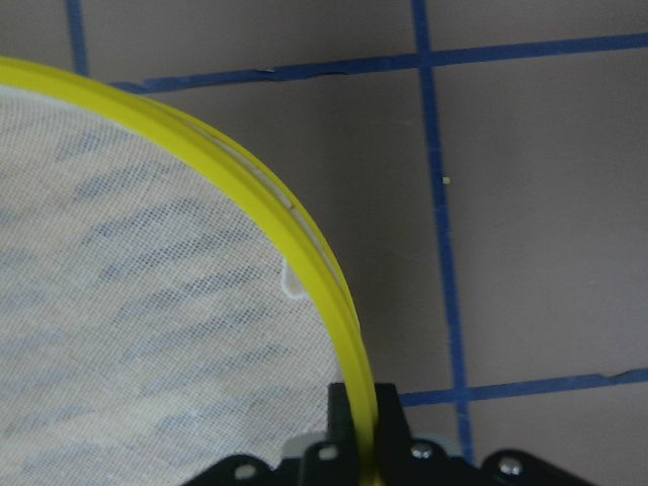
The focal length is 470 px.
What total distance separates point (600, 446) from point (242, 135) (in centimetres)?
34.4

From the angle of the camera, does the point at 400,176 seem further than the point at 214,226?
Yes

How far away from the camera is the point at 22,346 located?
177 mm

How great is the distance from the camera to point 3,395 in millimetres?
180

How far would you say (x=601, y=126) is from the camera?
32.9cm

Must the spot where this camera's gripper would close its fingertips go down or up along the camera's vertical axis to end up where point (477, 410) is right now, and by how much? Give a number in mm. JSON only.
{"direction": "down", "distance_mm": 64}

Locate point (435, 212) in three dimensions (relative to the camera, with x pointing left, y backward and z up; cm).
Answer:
(-7.8, -33.3, 2.2)

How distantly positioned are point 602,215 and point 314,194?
0.20 m

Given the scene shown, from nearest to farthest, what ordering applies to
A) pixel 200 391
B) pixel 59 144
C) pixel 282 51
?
pixel 59 144, pixel 200 391, pixel 282 51

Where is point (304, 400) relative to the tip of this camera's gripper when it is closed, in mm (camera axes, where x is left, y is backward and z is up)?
(19, -3, 3)

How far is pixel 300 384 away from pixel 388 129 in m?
0.22

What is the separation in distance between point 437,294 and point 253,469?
25.0 centimetres

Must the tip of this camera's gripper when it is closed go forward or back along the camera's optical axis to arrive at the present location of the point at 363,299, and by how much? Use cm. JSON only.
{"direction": "forward", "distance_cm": 17.7}

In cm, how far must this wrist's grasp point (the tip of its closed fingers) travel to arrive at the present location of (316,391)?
1.7

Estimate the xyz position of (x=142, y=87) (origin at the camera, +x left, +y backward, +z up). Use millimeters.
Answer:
(128, -326, 108)

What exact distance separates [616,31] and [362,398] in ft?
1.09

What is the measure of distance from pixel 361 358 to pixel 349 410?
20 millimetres

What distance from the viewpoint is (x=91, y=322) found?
174mm

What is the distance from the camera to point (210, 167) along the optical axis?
114 mm

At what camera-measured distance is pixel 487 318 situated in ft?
1.11

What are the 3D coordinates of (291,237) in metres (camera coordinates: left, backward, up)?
(0.009, -0.119, 0.001)

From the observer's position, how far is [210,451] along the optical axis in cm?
17.3

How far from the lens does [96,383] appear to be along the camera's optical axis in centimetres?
17.9

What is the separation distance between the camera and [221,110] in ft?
1.08

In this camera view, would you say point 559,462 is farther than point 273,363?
Yes

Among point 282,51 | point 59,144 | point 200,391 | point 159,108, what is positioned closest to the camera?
point 159,108

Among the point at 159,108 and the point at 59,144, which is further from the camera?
the point at 59,144
